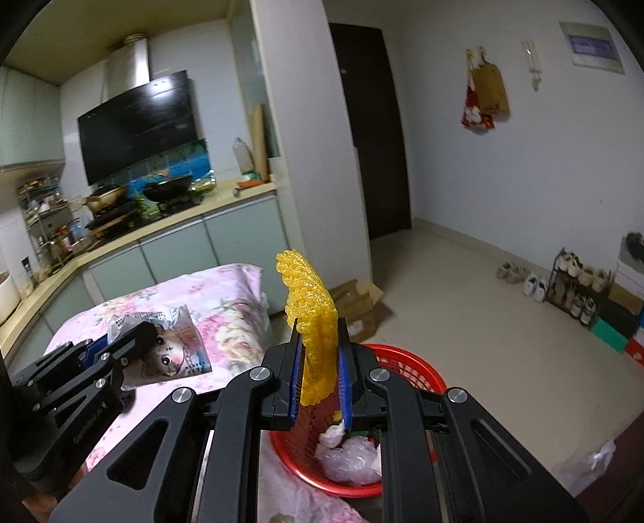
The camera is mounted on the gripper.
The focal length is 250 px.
**Which is nearer to us in this shot, the spot at (235, 237) or the spot at (362, 427)?**
spot at (362, 427)

**Which is nearer to us in this shot, the spot at (243, 383) or the spot at (383, 139)?**
spot at (243, 383)

**Which is nearer to us in this shot, the spot at (418, 161) or the spot at (518, 269)?**
spot at (518, 269)

**How far back from the lens is the spot at (392, 74)? [cm] Number only.**
176

